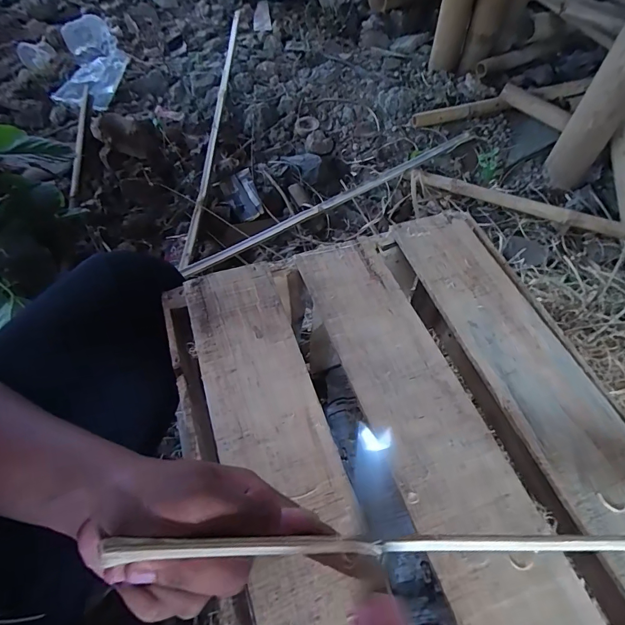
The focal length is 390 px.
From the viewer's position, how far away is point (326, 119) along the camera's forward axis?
108.3 cm

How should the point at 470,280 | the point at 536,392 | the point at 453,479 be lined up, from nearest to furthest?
the point at 453,479, the point at 536,392, the point at 470,280

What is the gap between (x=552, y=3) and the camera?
106.6 centimetres

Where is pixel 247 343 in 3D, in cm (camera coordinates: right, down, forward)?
(-6.1, 2.9, 37.0)

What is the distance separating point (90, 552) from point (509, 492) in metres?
0.286

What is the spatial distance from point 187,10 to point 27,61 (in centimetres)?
54.9

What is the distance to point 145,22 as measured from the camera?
1.390m

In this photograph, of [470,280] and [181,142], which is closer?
[470,280]

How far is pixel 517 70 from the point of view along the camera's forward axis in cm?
113.9

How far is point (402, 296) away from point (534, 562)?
23.8 centimetres

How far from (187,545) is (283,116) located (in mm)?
1091

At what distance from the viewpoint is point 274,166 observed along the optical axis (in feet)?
3.277

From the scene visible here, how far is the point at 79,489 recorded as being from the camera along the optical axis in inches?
9.31

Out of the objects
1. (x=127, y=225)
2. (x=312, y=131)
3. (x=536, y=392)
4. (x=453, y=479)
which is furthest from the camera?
(x=312, y=131)

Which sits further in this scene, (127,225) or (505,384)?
(127,225)

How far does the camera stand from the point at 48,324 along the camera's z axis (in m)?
0.418

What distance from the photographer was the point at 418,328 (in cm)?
38.0

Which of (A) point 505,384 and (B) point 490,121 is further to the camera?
(B) point 490,121

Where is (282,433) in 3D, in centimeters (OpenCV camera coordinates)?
(-2.5, 10.0, 32.5)

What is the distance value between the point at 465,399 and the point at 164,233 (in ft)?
2.575

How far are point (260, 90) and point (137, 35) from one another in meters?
0.589

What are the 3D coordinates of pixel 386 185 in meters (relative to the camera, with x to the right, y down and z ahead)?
(0.185, -0.317, 0.972)

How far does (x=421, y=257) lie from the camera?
1.409 feet
